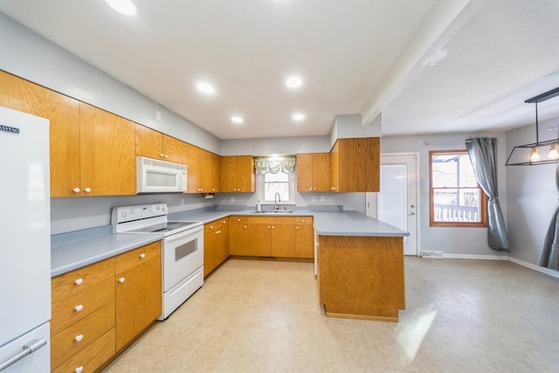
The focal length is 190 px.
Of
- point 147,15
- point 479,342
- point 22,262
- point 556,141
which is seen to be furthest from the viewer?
point 556,141

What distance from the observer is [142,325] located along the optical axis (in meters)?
1.80

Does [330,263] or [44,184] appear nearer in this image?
[44,184]

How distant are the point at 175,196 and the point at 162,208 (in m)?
0.41

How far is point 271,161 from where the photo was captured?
4.27 metres

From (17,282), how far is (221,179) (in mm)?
3433

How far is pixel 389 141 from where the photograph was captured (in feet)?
13.4

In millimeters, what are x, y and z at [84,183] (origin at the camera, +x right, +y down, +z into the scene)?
(-1623, -29, 1616)

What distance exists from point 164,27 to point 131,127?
3.89 feet

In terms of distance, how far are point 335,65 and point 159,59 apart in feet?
5.00

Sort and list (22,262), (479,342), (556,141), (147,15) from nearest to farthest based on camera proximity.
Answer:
1. (22,262)
2. (147,15)
3. (479,342)
4. (556,141)

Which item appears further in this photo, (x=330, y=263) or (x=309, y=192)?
(x=309, y=192)

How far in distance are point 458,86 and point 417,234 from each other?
290cm

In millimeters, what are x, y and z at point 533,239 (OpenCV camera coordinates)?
(4389, 922, 3363)

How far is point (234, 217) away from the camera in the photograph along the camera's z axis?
12.7ft

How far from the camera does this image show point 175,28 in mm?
1320

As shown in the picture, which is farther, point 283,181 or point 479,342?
point 283,181

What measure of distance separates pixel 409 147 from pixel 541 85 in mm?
1966

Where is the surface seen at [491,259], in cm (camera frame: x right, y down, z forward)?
(412, 141, 378)

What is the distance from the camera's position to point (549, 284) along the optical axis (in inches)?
110

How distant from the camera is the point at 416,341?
1792 millimetres

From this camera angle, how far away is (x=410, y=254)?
13.2 feet

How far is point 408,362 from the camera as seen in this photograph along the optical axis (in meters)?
1.57
